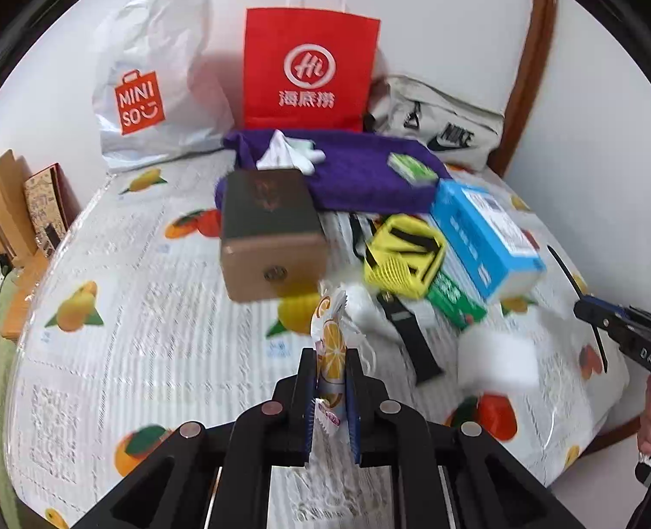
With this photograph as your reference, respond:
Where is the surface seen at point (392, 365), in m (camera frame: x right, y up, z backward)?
(0.053, -0.079, -0.192)

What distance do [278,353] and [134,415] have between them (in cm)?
12.6

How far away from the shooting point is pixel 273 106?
413 mm

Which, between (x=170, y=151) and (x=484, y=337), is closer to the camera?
(x=484, y=337)

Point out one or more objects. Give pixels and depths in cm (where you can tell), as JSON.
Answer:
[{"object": "strap", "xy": [568, 274]}, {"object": "brown box", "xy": [268, 236], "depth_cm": 18.5}, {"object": "fruit-patterned table cover", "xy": [139, 292], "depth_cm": 20.5}, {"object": "small snack packet", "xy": [333, 330], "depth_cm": 12.0}]

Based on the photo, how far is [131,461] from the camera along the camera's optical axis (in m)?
0.108

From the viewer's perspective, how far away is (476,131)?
47.4cm

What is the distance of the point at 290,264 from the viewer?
0.198m

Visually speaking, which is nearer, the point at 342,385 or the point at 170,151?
the point at 342,385

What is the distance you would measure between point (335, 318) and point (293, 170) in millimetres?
178

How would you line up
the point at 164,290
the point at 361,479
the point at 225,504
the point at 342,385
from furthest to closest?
the point at 164,290
the point at 361,479
the point at 342,385
the point at 225,504

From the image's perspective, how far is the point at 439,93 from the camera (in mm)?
429

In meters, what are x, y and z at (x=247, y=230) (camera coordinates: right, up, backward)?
(-0.057, 0.026, -0.188)

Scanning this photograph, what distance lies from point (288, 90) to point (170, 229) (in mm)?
314

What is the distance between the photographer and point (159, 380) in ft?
0.511

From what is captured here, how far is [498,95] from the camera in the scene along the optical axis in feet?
1.759

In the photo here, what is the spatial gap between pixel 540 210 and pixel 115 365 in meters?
0.916

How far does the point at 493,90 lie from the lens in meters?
0.524
